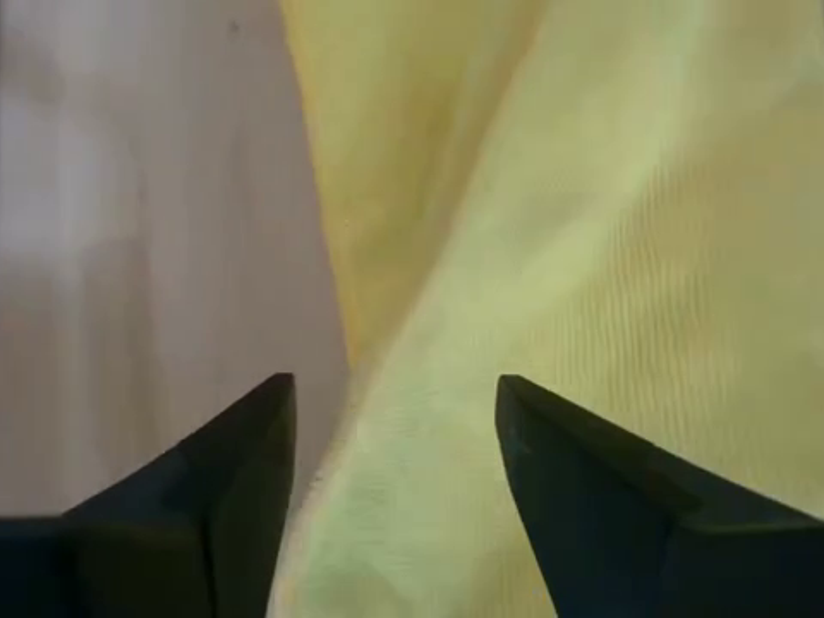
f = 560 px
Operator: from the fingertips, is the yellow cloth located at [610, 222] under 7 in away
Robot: Yes.
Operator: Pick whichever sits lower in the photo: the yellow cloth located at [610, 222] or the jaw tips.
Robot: The jaw tips.
